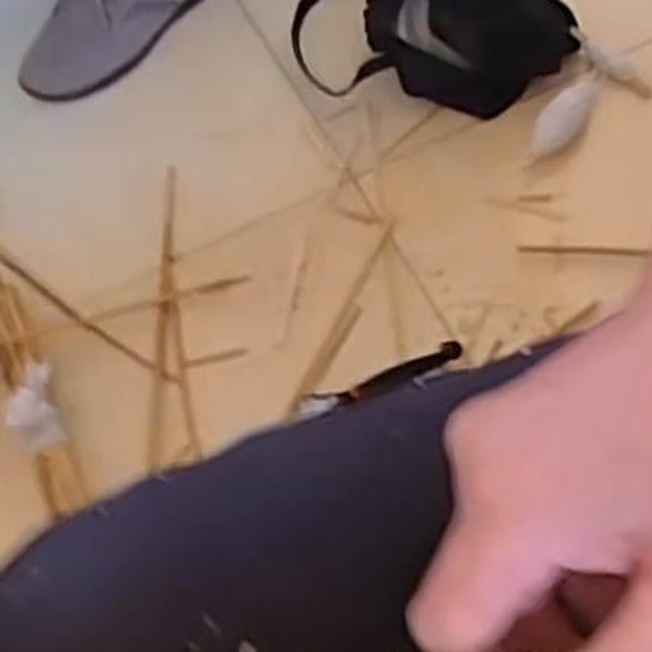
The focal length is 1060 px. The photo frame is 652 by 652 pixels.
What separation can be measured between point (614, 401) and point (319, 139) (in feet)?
2.433

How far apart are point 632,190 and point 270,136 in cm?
33.4

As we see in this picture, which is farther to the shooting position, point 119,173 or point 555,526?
point 119,173

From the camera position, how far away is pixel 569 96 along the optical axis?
0.946 meters

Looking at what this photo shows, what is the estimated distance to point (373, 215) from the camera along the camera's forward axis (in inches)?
36.20

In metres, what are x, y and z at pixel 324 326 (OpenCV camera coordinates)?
(0.000, -0.002, 0.877)

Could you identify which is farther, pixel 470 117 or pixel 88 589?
pixel 470 117

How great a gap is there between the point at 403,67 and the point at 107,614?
0.668 meters

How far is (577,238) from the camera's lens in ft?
2.898

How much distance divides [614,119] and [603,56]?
0.205 ft

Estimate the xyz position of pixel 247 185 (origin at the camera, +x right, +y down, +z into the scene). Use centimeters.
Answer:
(-6.9, -12.6, 95.9)

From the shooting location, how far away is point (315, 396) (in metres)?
0.833

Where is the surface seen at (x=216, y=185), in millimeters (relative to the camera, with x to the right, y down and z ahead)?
(-96, -127, 968)

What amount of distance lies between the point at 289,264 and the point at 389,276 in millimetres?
86

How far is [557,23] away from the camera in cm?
95.1

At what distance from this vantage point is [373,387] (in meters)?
0.834

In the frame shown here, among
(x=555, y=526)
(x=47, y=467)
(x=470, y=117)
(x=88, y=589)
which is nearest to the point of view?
(x=555, y=526)

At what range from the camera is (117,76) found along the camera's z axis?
1.028 m

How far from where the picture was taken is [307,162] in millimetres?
957

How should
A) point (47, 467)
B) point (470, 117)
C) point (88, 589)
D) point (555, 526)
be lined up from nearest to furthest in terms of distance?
point (555, 526), point (88, 589), point (47, 467), point (470, 117)

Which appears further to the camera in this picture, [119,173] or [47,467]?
[119,173]

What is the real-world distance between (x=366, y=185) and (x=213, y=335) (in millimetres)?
184

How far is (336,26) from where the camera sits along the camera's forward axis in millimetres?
1022
